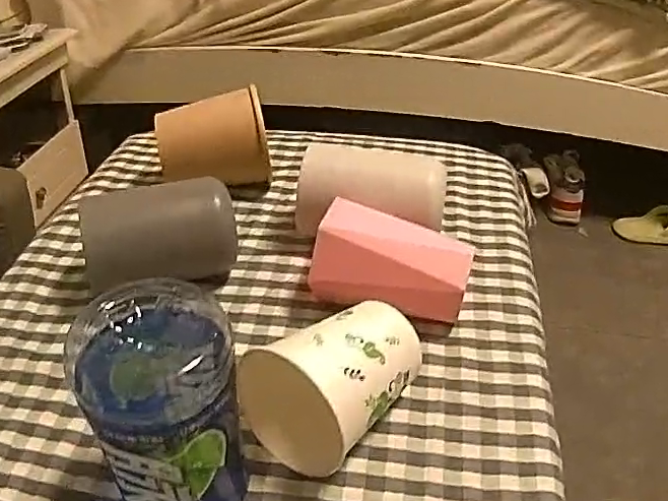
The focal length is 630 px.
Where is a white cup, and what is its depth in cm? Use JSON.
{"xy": [314, 390], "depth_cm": 28.0}
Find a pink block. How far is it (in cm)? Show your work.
Location: (364, 258)
Endpoints: (315, 244), (466, 284)
Size in the image = √((466 − 315)² + (284 − 244)²) = 156 px
Actual size ≈ 9.6 cm
Depth = focal length × actual size ÷ size in the image = 630 × 9.6 ÷ 156 = 38.8 cm
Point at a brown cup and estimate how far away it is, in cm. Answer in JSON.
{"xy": [206, 138], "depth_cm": 48.1}
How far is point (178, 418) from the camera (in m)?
0.236
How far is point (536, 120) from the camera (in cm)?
128.1
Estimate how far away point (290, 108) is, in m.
1.385
